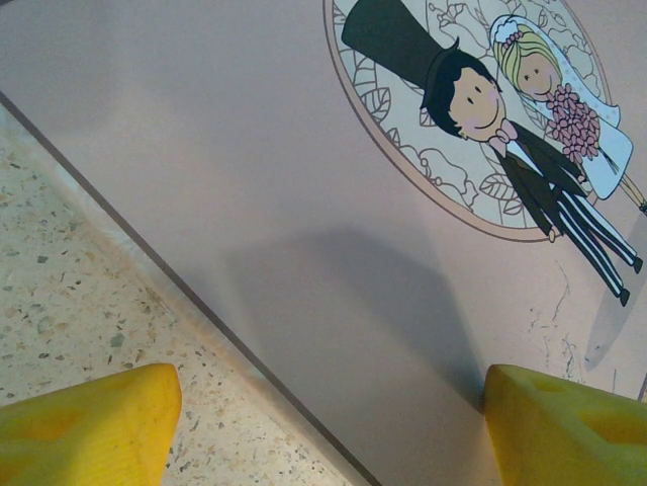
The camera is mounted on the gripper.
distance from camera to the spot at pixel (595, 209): 5.1 in.
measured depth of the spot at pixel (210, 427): 5.7 in.
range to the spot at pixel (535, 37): 5.4 in.
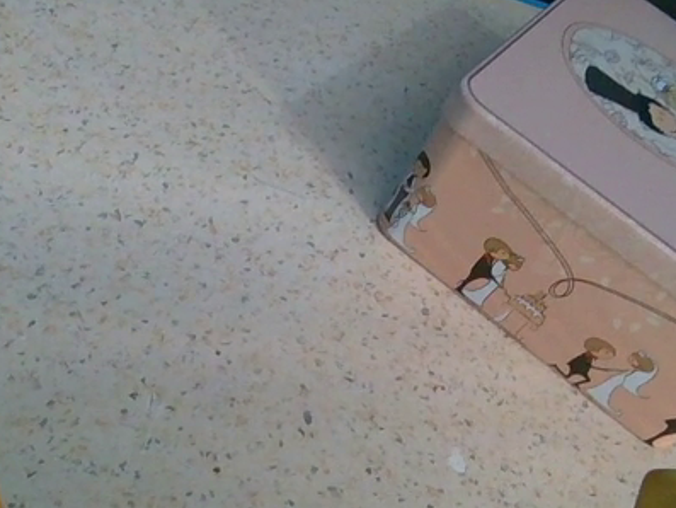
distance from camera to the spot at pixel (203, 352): 9.7 in.
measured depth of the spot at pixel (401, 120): 15.6 in.
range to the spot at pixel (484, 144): 10.7 in.
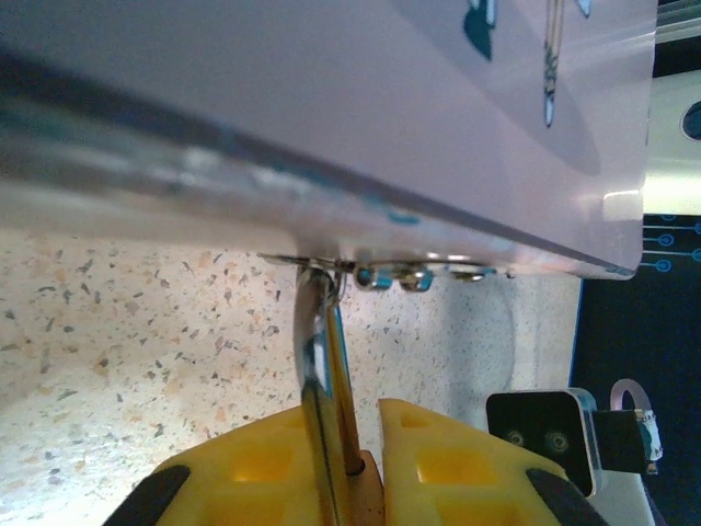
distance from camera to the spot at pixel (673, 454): 21.6 in.
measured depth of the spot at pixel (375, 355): 7.6 in.
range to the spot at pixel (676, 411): 21.9 in.
